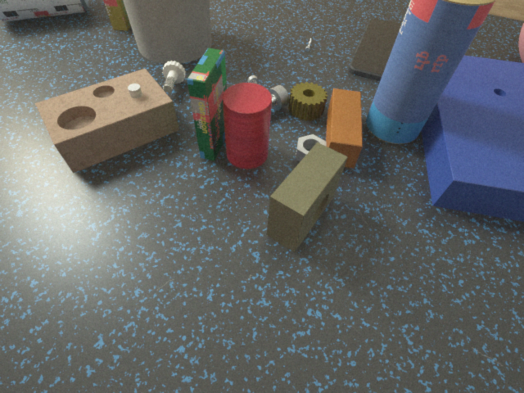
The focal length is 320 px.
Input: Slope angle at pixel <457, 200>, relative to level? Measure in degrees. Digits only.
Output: 90
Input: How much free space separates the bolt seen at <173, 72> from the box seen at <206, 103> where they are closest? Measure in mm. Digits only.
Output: 65
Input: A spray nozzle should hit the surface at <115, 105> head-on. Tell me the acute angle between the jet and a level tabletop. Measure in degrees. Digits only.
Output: 90
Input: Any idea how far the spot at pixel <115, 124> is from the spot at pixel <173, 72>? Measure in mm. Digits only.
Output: 108
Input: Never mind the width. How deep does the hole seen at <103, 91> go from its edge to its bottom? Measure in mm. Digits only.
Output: 7
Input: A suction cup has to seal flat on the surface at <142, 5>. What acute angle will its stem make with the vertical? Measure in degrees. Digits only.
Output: 89
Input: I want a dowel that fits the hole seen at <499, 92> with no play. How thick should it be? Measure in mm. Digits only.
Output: 12
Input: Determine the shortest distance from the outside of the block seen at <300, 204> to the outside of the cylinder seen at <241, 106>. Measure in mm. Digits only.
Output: 45
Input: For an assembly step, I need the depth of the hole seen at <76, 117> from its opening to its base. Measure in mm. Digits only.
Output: 11
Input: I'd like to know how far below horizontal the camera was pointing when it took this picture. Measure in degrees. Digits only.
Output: 54
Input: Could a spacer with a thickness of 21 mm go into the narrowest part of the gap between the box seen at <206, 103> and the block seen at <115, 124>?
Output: Yes
